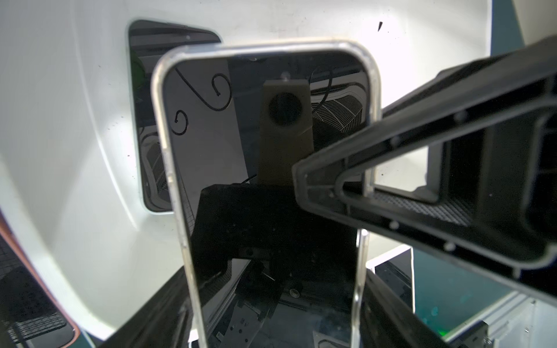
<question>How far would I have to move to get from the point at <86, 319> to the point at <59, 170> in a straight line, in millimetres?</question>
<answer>82</answer>
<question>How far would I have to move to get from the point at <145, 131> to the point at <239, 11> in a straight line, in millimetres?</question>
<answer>128</answer>
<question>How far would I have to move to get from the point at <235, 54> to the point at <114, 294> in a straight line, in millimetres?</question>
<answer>154</answer>
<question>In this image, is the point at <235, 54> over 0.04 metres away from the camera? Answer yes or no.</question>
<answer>Yes.</answer>
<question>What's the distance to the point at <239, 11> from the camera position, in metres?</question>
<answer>0.173</answer>
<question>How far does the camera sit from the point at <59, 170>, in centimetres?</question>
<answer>11.6</answer>
